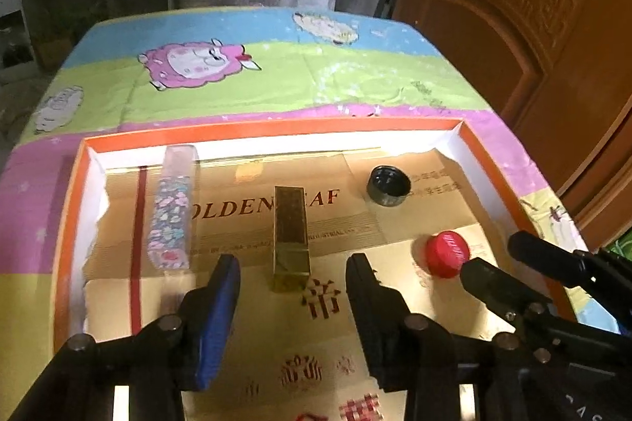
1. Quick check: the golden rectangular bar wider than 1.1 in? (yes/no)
No
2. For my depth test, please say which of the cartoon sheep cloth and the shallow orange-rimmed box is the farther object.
Ranking the cartoon sheep cloth and the shallow orange-rimmed box by depth, the farther comes out as the cartoon sheep cloth.
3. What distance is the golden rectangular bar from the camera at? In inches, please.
From the lens, the golden rectangular bar is about 6.3 in away.
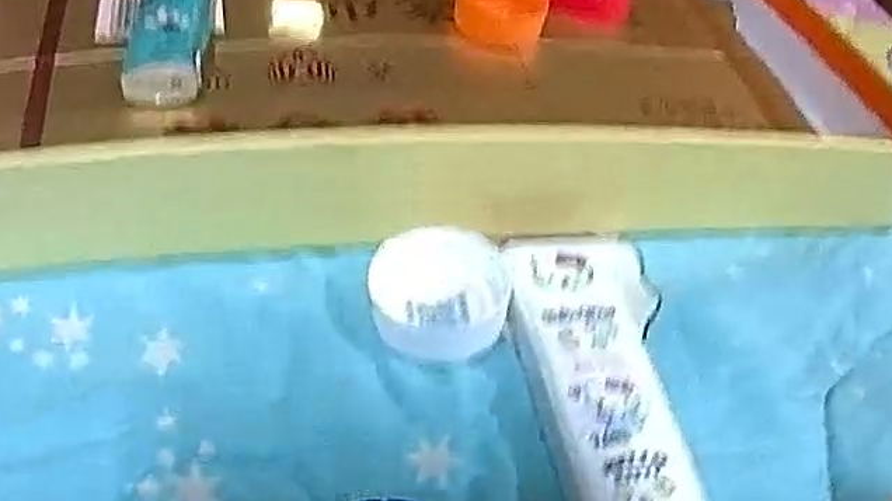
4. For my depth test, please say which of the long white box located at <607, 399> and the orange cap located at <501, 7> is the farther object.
Ranking the long white box located at <607, 399> and the orange cap located at <501, 7> by depth, the farther comes out as the orange cap.
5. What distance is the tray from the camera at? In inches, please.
From the lens, the tray is about 7.5 in away.
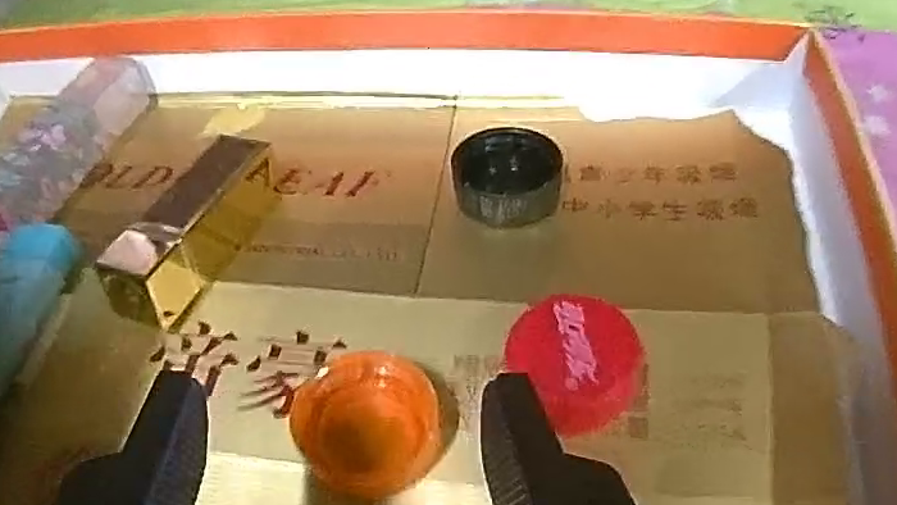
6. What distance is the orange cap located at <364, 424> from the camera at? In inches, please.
From the lens, the orange cap located at <364, 424> is about 6.2 in away.
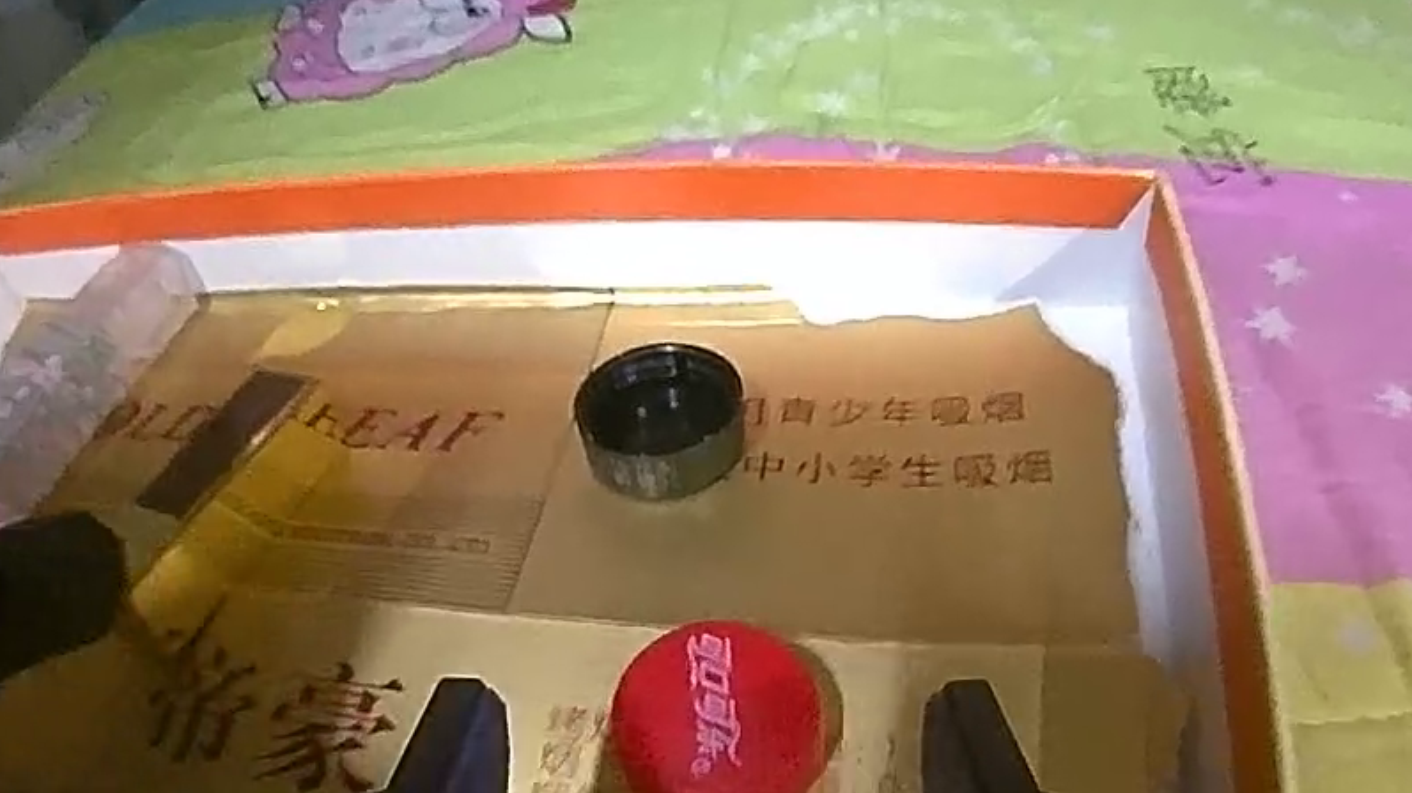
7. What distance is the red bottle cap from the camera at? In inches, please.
From the lens, the red bottle cap is about 5.7 in away.
